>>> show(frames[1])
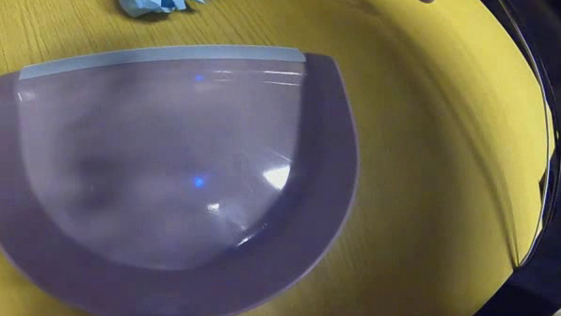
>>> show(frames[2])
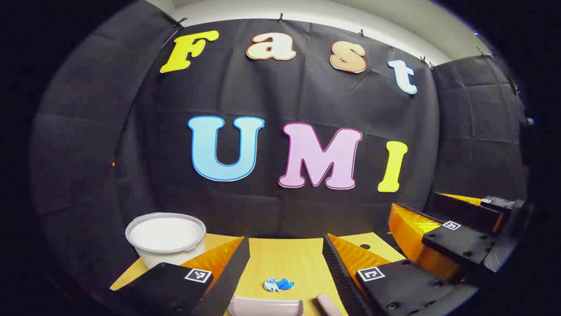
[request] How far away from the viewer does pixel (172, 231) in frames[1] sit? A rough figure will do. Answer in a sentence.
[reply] That's 0.16 m.
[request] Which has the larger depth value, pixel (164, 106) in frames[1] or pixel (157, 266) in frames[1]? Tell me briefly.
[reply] Probably pixel (164, 106) in frames[1].
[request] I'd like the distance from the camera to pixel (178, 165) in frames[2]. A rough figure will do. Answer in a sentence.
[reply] It's roughly 0.59 m from the lens.
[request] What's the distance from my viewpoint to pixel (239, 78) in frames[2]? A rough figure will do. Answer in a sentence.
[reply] I'd say 0.61 m.
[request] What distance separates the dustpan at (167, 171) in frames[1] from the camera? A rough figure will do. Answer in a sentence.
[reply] I'd say 0.17 m.
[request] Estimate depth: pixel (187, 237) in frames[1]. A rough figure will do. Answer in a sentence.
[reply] It's roughly 0.16 m from the lens.
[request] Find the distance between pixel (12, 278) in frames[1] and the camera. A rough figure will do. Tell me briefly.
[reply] Approximately 0.12 m.
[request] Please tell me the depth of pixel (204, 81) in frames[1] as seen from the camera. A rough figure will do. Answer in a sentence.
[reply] The depth is 0.18 m.
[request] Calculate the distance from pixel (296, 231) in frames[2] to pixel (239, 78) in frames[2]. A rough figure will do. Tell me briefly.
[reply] Roughly 0.75 m in a straight line.
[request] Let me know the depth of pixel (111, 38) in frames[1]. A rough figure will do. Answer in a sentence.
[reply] I'd say 0.19 m.
